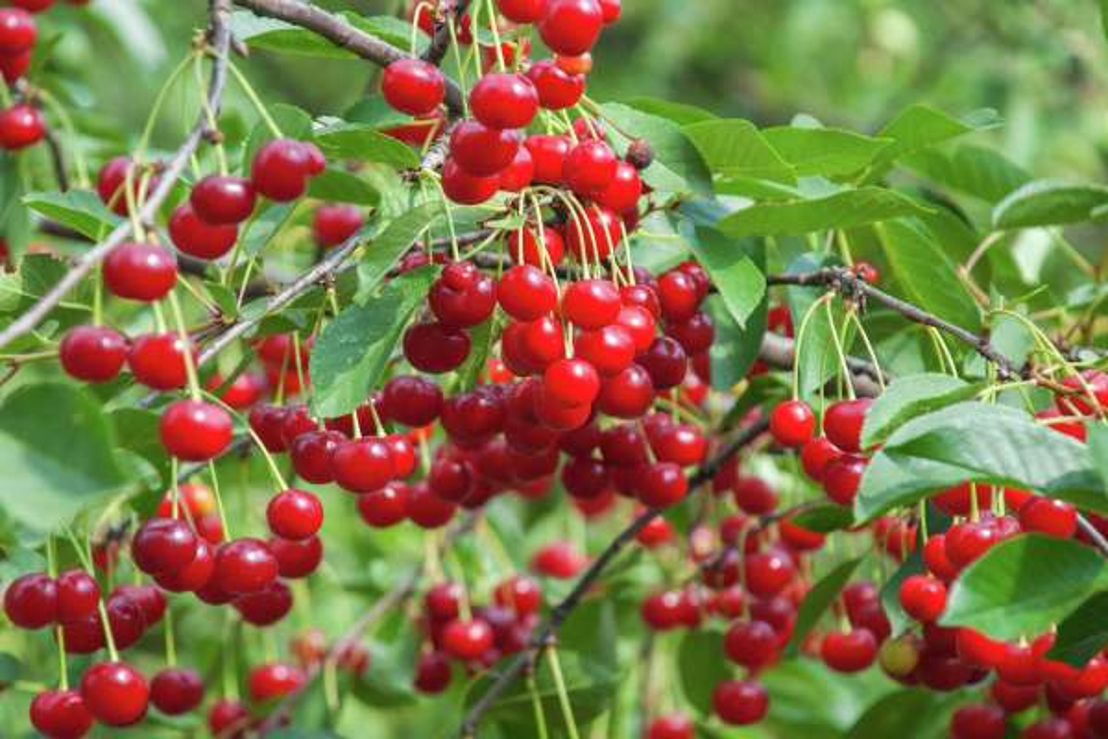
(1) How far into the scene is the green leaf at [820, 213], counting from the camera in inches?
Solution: ~26.4 inches.
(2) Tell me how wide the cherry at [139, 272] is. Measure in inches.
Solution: ~0.7 inches.
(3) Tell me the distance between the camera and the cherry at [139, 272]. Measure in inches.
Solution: ~21.1 inches.
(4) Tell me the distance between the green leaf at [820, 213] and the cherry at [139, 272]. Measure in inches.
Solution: ~9.0 inches.
